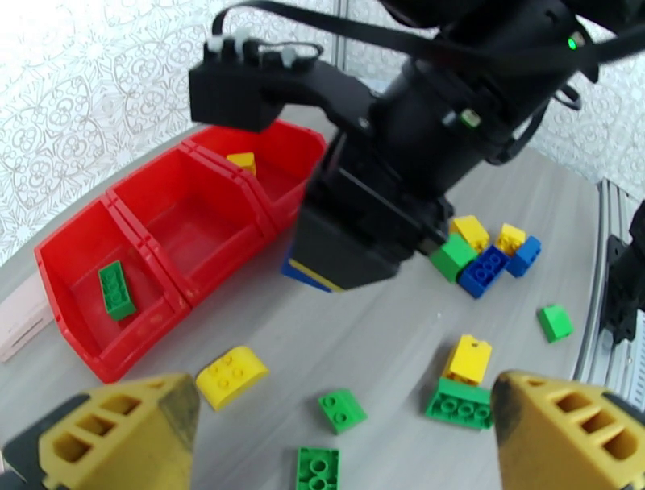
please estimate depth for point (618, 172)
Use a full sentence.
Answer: Seen from the camera, point (618, 172) lies at a depth of 515 mm.
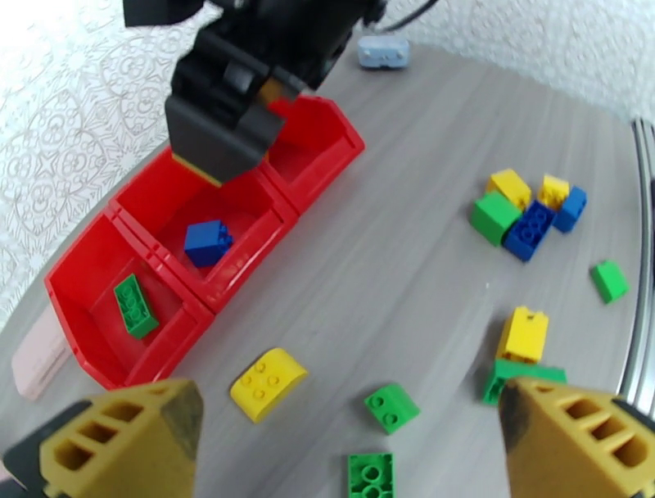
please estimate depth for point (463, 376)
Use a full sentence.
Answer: Seen from the camera, point (463, 376) lies at a depth of 248 mm.
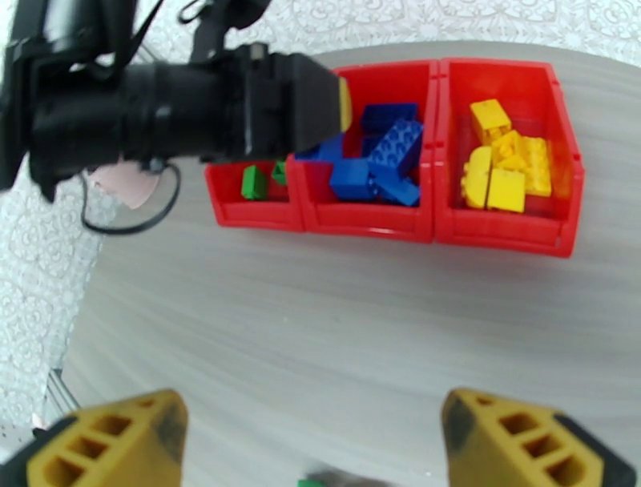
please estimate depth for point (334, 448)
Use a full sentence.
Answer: Seen from the camera, point (334, 448) lies at a depth of 244 mm.
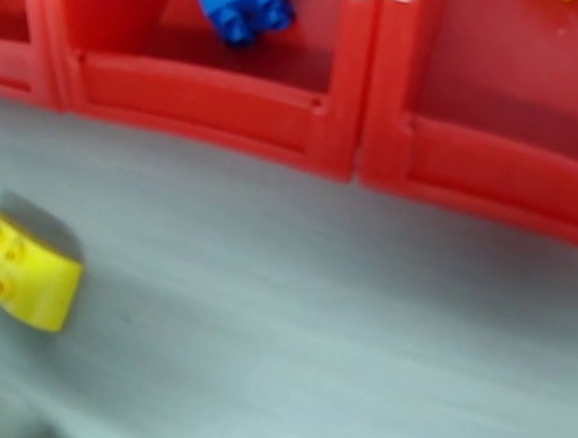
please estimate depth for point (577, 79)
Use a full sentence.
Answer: Seen from the camera, point (577, 79) lies at a depth of 191 mm.
